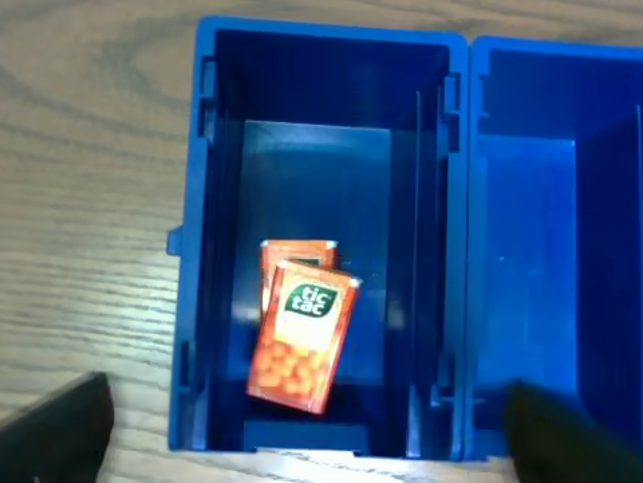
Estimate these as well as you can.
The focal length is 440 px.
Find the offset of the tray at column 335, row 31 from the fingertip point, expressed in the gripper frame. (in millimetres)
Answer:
right 6; up 73; forward 108
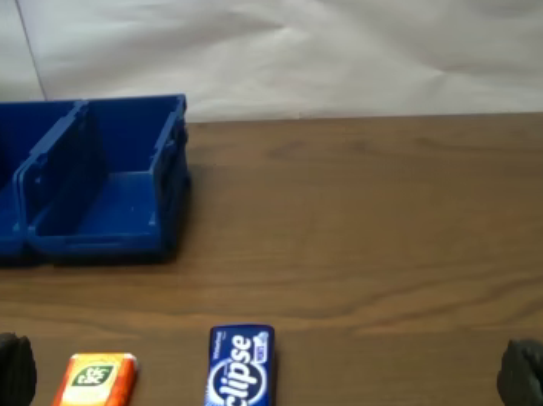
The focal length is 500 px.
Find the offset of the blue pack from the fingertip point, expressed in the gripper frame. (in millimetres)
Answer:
left 18; down 129; forward 95
